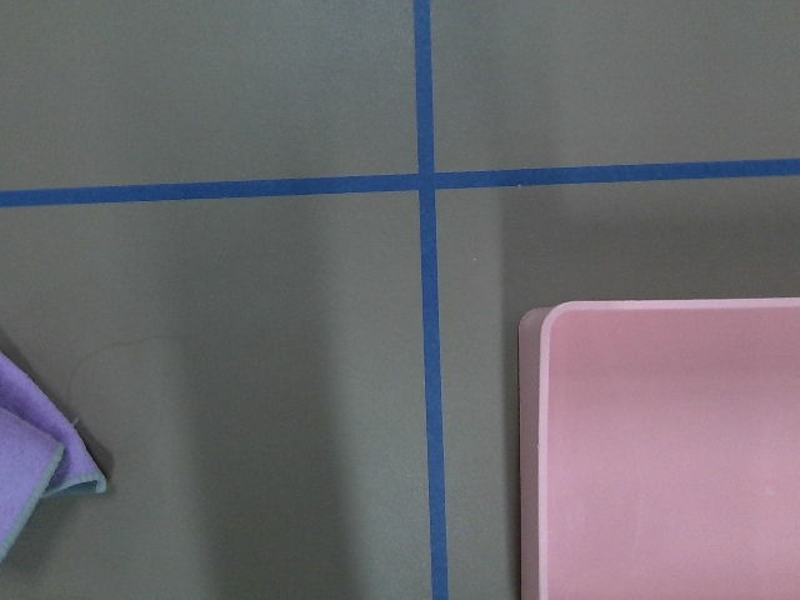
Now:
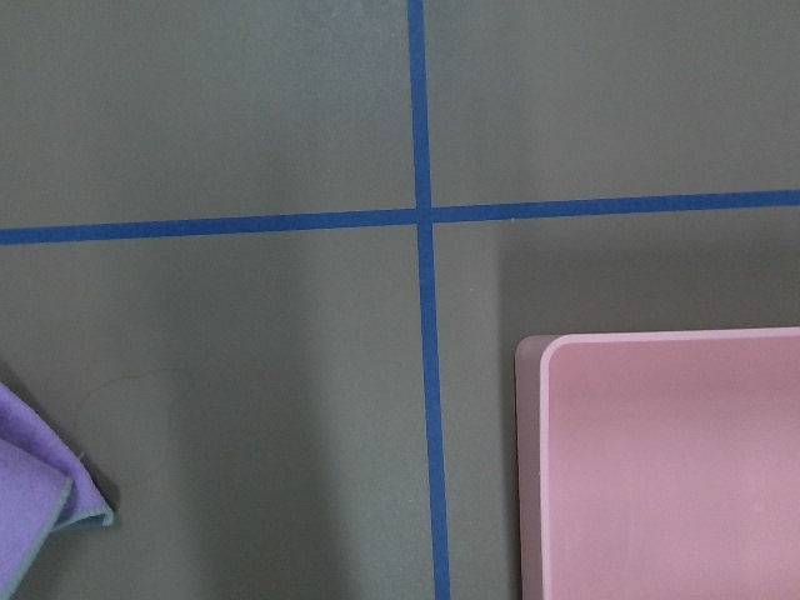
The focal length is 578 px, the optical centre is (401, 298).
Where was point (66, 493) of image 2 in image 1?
[58, 458]
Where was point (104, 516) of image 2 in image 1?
[96, 483]
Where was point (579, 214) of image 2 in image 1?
[589, 181]
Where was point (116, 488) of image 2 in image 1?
[110, 455]
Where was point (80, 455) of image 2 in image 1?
[74, 421]
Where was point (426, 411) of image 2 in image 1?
[426, 384]
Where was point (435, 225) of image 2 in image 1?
[438, 191]
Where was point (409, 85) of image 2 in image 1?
[413, 44]
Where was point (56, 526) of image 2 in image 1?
[47, 492]
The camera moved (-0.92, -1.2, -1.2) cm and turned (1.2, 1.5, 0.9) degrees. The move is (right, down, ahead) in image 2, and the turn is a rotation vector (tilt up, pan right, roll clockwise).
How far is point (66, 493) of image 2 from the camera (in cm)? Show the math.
In image 1: (58, 458)
Lens distortion: small
Corrected for the turn = (58, 458) rotated by (-1.2, -1.5, -0.9) degrees = (38, 479)
Shift in x = 38 - 66 = -28 px
Pixels from centre = 38 - 401 = -363 px
Depth = (focal length * move right - pixels from centre * move ahead) / shift = (578 * (-0.92) - (-363) * (-1.2)) / (-28) = (-531.76 - 435.6) / (-28) = -967.36 / (-28) = 34.5 cm
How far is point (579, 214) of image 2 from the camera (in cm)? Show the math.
In image 1: (589, 181)
Lens distortion: small
Corrected for the turn = (589, 181) rotated by (-1.2, -1.5, -0.9) degrees = (570, 192)
Shift in y = 192 - 214 = -22 px
Pixels from centre = 192 - 298 = -106 px
Depth = (focal length * move down - pixels from centre * move ahead) / shift = (578 * (-1.2) - (-106) * (-1.2)) / (-22) = (-693.6 - 127.2) / (-22) = -820.8 / (-22) = 37.3 cm
